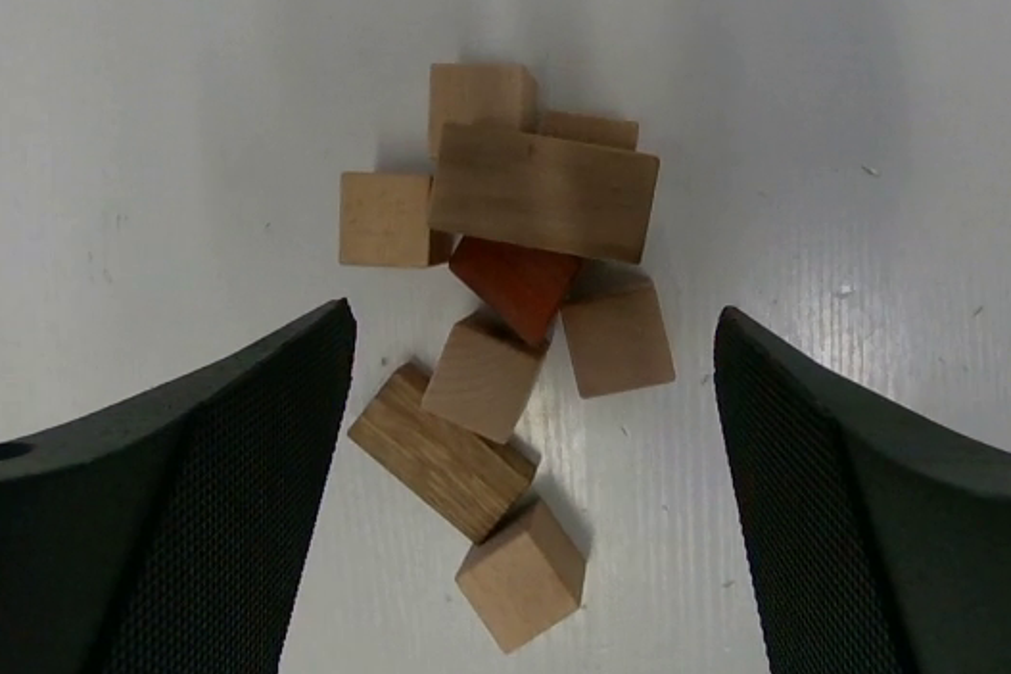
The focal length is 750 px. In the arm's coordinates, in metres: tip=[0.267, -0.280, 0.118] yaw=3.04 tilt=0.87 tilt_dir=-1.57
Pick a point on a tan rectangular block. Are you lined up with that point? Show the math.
Tan rectangular block: at (384, 208)
Spot straight below the gripper: (569, 291)
Gap right in the picture ≈ -0.060 m
Gap up in the picture ≈ 0.023 m
Picture right, in the arm's axes = (cos(yaw), sin(yaw)) = (cos(3.04), sin(3.04)) = (-0.995, 0.101)
Picture up, in the arm's axes = (-sin(yaw), cos(yaw)) = (-0.101, -0.995)
Move = gap right * picture right + gap up * picture up = -0.060 * (-0.995, 0.101) + 0.023 * (-0.101, -0.995) = (0.057, -0.029) m
Goal = tip + move = (0.267, -0.280) + (0.057, -0.029) = (0.324, -0.309) m
Distance to move = sqrt(0.057^2 + (-0.029)^2) = 0.064 m
Lined up (within 0.02 m)? 0.064 >= 0.02, so no
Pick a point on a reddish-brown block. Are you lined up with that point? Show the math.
Reddish-brown block: at (517, 281)
Spot straight below the gripper: (569, 291)
Gap right in the picture ≈ -0.016 m
Gap up in the picture ≈ 0.002 m
Picture right, in the arm's axes = (cos(yaw), sin(yaw)) = (cos(3.04), sin(3.04)) = (-0.995, 0.101)
Picture up, in the arm's axes = (-sin(yaw), cos(yaw)) = (-0.101, -0.995)
Move = gap right * picture right + gap up * picture up = -0.016 * (-0.995, 0.101) + 0.002 * (-0.101, -0.995) = (0.016, -0.004) m
Goal = tip + move = (0.267, -0.280) + (0.016, -0.004) = (0.283, -0.284) m
Distance to move = sqrt(0.016^2 + (-0.004)^2) = 0.016 m
Lined up (within 0.02 m)? 0.016 < 0.02, so yes
